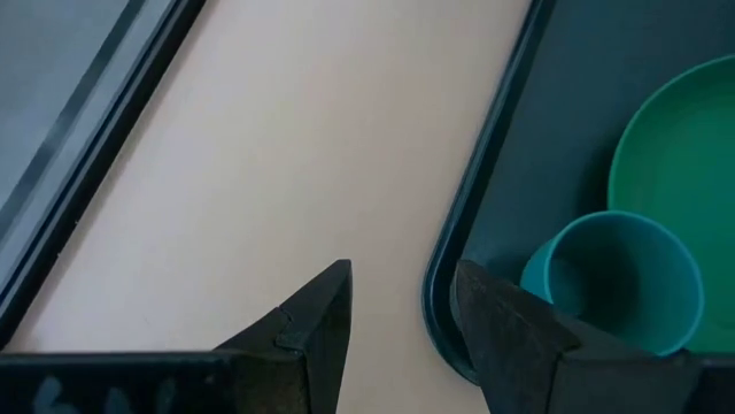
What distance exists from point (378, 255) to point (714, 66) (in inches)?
12.48

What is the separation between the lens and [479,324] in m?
0.09

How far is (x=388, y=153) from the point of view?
1.195ft

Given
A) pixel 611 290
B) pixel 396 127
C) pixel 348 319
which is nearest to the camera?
pixel 348 319

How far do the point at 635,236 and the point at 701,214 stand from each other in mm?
150

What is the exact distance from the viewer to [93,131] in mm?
374

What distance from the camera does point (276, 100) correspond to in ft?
1.30

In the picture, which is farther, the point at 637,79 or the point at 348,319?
the point at 637,79

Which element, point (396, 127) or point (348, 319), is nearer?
point (348, 319)

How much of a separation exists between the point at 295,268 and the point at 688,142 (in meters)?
0.37

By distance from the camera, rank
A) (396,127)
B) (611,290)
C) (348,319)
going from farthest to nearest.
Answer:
(396,127)
(611,290)
(348,319)

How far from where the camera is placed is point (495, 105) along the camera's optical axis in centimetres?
35.9

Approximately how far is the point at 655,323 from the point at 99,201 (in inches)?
19.10

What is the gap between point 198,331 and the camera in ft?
1.12

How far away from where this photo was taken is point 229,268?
35.4 centimetres

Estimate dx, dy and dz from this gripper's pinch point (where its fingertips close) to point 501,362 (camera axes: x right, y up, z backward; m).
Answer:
(0.017, -0.012, 0.033)

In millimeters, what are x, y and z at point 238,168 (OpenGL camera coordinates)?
(-136, 43, -380)

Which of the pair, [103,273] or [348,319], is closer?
[348,319]

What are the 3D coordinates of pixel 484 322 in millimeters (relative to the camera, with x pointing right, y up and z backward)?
(26, -25, -84)

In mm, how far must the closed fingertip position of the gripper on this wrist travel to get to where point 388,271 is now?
230

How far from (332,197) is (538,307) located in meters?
0.30

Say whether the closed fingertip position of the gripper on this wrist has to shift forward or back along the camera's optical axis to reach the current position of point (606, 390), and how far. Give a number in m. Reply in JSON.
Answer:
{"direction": "back", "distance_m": 0.062}

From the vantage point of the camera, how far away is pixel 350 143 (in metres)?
0.37

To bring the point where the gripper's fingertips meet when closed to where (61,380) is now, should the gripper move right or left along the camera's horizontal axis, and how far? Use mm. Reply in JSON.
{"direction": "left", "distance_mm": 40}

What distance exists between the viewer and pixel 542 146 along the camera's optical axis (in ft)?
1.15

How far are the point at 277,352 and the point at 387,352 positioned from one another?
0.28m

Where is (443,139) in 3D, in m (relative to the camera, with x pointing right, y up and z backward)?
(0.071, 0.069, -0.363)
